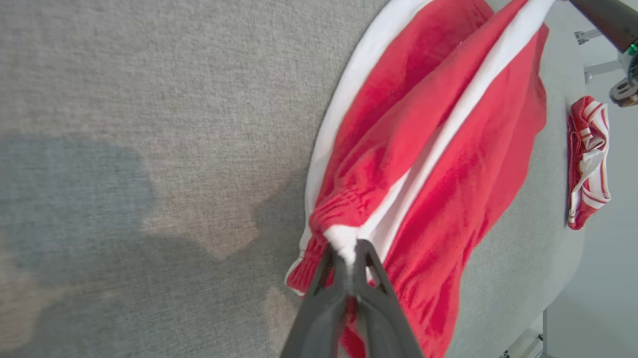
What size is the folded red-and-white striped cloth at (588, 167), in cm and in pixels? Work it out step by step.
Real size: about 18.3 cm
Edges: (588, 96), (588, 218)
Apparent size = 218 - 96 = 122 px
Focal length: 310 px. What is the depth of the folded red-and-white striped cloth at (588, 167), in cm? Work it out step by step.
Distance from the camera = focal length * real size / apparent size = 310 * 18.3 / 122 = 46.5 cm
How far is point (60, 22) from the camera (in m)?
0.10
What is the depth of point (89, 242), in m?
0.11
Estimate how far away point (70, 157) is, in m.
0.10
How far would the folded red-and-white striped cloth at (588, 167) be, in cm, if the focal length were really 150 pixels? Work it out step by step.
Distance from the camera = focal length * real size / apparent size = 150 * 18.3 / 122 = 22.5 cm
